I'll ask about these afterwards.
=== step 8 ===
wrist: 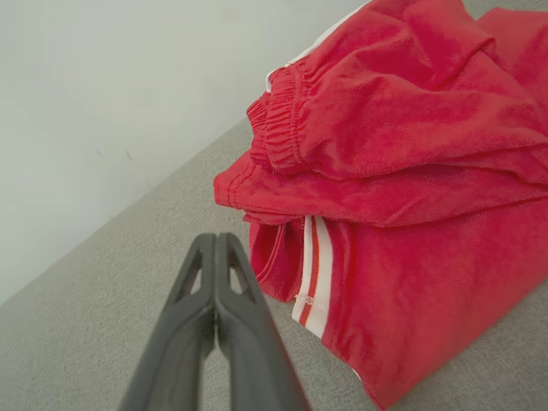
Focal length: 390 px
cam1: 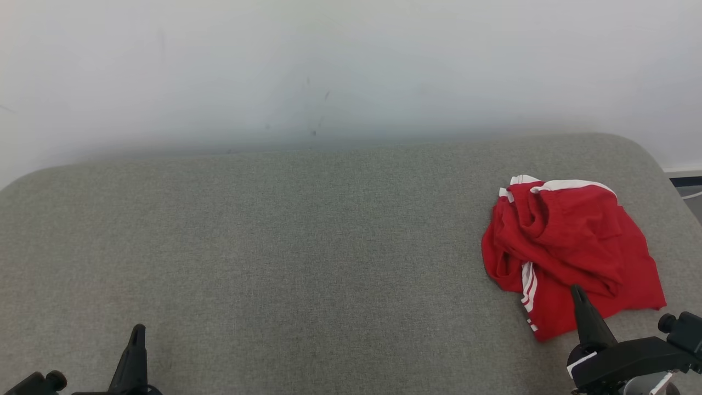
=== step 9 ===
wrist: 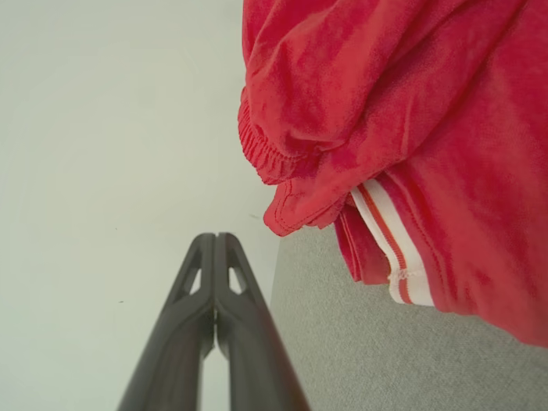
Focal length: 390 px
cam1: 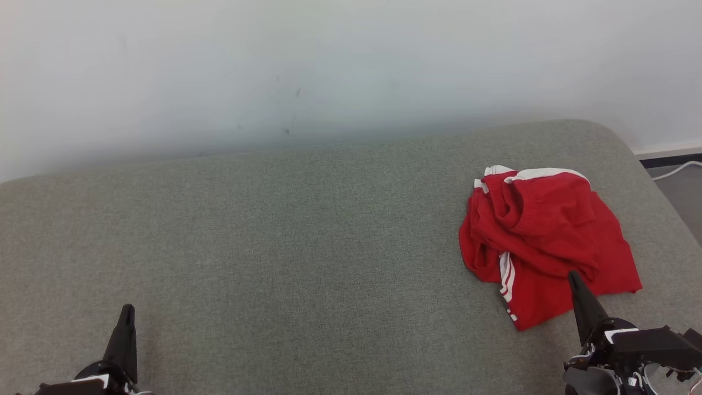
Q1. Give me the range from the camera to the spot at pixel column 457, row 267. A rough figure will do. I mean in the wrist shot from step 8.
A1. 17 cm

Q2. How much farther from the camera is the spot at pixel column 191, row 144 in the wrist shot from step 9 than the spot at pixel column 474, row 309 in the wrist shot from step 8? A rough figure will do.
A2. 42 cm

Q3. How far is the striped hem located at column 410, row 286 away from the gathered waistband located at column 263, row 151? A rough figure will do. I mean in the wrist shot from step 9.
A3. 8 cm

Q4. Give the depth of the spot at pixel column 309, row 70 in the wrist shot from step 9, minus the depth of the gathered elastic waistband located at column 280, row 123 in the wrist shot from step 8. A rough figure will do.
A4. -3 cm

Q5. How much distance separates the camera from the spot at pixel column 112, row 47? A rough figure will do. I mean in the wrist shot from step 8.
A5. 50 cm

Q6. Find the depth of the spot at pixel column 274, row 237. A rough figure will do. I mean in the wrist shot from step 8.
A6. 22 cm

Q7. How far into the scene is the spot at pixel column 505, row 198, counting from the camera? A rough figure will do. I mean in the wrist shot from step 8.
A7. 17 cm

